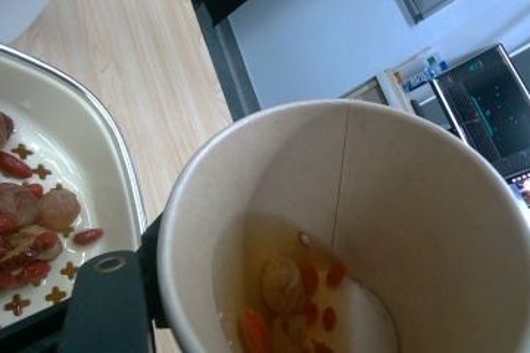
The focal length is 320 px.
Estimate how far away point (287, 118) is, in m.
0.093
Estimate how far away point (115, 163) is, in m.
0.151
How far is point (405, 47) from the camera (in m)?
1.352
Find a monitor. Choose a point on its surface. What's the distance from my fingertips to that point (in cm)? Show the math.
Where the fingertips would meet: at (323, 195), depth ≈ 11.2 cm
Monitor: at (496, 121), depth ≈ 155.1 cm
Forward = object depth − fingertip depth = 155.1 − 11.2 = 143.9 cm
Right of the fingertips ≈ 96.1 cm
Down from the fingertips ≈ -27.5 cm
Straight-line distance = √(forward² + right² + down²) = √(143.9² + 96.1² + (-27.5)²) = 175.2 cm
